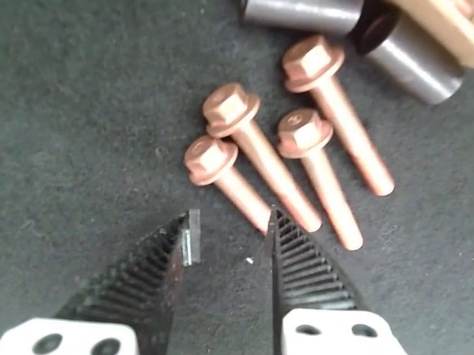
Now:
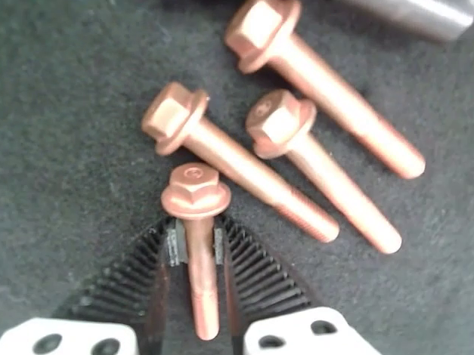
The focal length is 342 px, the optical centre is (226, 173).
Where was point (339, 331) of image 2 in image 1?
on the gripper
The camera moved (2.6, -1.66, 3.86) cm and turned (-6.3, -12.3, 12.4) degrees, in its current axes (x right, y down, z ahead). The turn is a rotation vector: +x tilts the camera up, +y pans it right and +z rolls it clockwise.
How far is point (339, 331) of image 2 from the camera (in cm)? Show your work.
In image 1: it moves with the camera, so can't triangulate
Depth ≈ 7.5 cm
